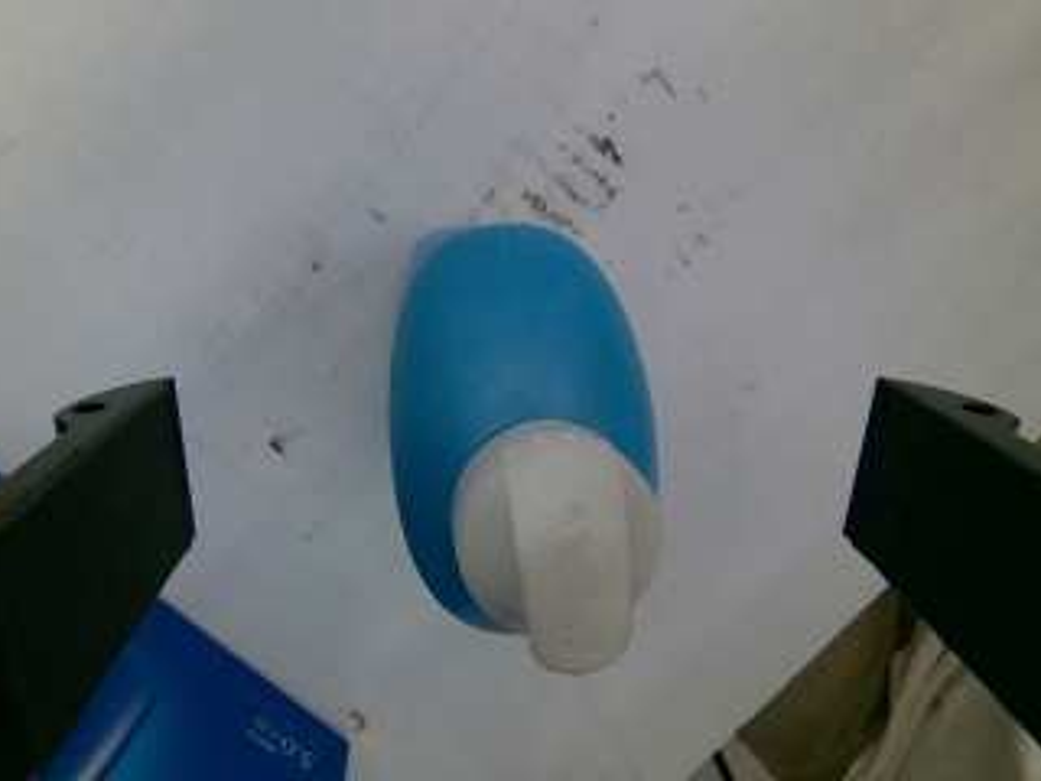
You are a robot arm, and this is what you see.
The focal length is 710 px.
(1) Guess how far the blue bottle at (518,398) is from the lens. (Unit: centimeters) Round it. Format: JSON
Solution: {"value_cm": 12}
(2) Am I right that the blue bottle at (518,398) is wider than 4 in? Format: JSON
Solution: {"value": false}
